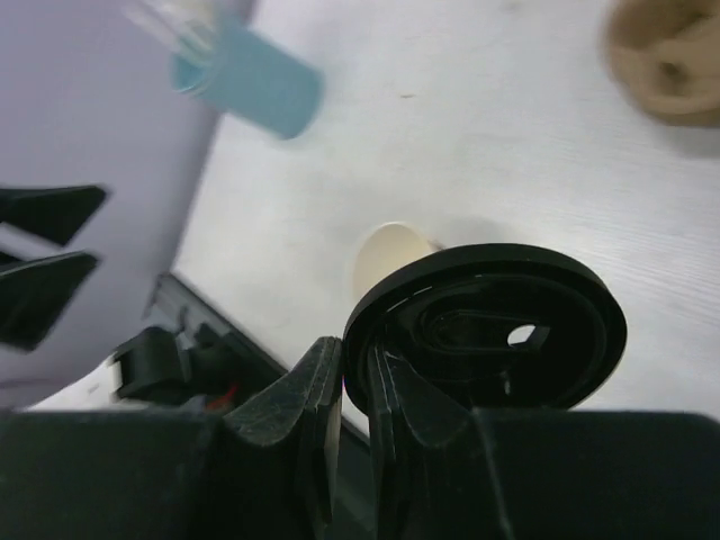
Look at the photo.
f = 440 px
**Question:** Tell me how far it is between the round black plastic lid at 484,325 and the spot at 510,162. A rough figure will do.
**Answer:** It's about 11 in.

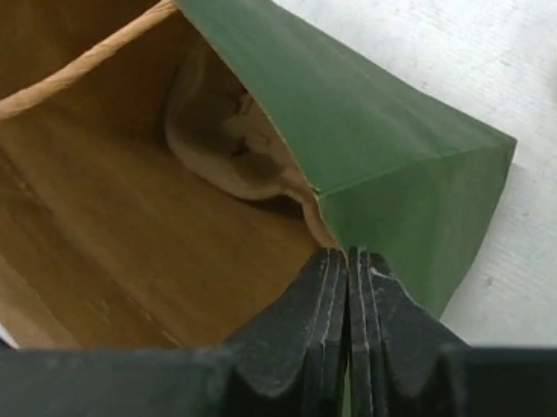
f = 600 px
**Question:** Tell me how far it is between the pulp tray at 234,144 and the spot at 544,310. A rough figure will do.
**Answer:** It's about 9 in.

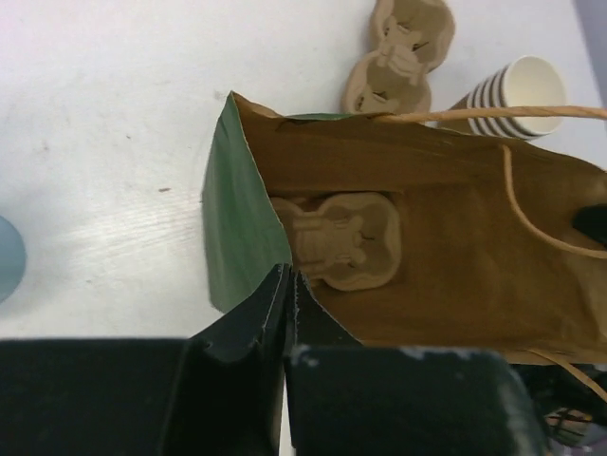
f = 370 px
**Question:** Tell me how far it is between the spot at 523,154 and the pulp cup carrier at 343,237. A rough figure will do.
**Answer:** It's about 7 in.

